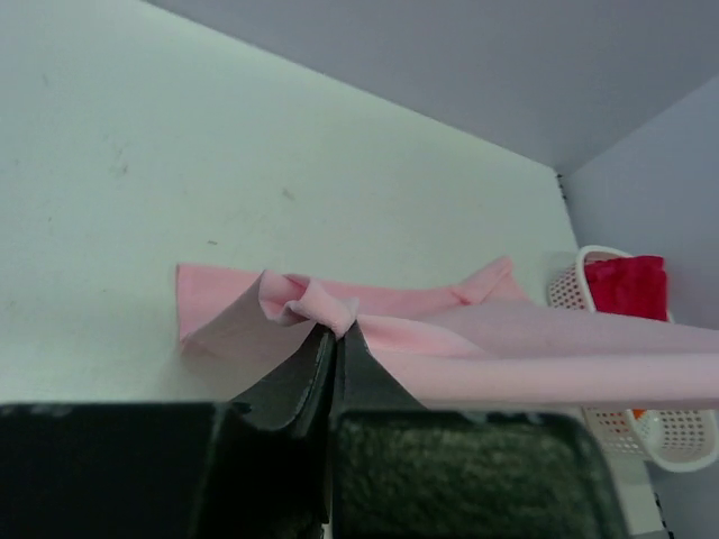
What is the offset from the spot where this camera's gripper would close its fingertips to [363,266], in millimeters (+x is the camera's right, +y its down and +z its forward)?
(13, -28, 443)

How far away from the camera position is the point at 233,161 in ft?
1.829

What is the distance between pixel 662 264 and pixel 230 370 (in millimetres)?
765

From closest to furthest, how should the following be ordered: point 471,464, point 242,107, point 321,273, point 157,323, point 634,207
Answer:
point 471,464
point 157,323
point 321,273
point 242,107
point 634,207

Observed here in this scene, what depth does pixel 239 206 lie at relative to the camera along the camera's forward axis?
536mm

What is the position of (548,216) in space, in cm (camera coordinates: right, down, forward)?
(38.0, -11.6, 87.2)

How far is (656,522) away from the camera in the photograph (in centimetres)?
67.5

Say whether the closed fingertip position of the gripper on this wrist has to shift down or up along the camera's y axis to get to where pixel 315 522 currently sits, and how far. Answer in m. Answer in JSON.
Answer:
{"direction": "down", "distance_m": 0.026}

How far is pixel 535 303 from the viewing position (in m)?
0.734

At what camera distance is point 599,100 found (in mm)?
798

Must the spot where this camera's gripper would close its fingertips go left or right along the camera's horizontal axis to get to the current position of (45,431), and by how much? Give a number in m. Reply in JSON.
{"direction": "left", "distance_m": 0.018}

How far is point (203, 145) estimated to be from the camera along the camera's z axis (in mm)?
546

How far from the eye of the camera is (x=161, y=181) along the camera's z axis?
499 mm

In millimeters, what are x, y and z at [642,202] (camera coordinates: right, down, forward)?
(559, -141, 857)

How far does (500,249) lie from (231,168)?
45.6cm

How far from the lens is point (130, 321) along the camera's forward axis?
0.424m

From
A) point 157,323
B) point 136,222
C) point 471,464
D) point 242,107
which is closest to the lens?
point 471,464

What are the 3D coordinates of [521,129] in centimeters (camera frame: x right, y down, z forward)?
(32.3, -28.4, 86.2)

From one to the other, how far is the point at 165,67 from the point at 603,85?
71.0 cm

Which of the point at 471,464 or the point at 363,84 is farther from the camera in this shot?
the point at 363,84

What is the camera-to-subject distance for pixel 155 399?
1.337 ft

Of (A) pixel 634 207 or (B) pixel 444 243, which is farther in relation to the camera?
(A) pixel 634 207

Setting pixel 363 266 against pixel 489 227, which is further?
pixel 489 227

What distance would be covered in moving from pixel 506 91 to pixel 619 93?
21.0 centimetres

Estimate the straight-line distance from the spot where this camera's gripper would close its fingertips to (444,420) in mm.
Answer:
118

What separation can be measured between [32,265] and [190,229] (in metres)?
0.151

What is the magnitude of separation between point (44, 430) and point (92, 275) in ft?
1.498
